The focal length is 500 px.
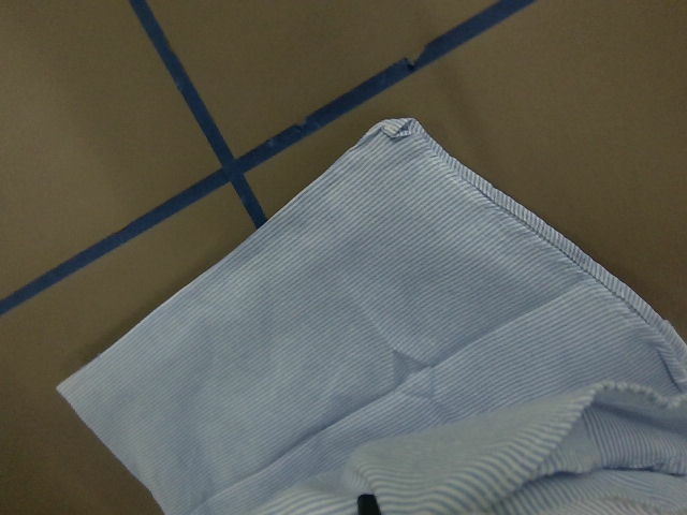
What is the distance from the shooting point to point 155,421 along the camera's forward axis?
354mm

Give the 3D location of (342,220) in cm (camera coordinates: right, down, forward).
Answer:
(-0.1, -2.1, 29.3)

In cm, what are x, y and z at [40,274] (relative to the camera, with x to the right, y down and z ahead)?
(-21.8, 1.3, 35.5)

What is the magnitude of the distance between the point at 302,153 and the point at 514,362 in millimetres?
174

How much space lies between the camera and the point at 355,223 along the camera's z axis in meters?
0.292

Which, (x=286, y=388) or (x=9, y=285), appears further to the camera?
(x=9, y=285)

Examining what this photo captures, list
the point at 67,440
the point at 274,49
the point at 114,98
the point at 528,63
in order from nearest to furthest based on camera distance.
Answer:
the point at 528,63 → the point at 274,49 → the point at 114,98 → the point at 67,440

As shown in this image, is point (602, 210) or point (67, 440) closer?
point (602, 210)

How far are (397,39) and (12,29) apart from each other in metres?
0.248

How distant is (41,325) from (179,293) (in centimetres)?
12.4

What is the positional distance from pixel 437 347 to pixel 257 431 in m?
0.136

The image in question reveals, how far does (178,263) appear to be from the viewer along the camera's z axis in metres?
0.332

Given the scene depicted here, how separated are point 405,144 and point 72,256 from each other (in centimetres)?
24.2

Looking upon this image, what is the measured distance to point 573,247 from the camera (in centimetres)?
27.0

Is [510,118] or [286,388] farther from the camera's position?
[286,388]

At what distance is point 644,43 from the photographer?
0.814 ft

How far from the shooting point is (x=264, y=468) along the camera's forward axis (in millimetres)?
338

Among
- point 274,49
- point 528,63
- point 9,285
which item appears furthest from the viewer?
point 9,285

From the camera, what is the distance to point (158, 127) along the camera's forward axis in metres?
0.312

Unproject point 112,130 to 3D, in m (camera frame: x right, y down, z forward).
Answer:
(-0.149, -0.081, 0.319)

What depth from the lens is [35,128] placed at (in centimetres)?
33.0

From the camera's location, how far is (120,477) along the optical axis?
386mm

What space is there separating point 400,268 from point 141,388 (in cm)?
20.5
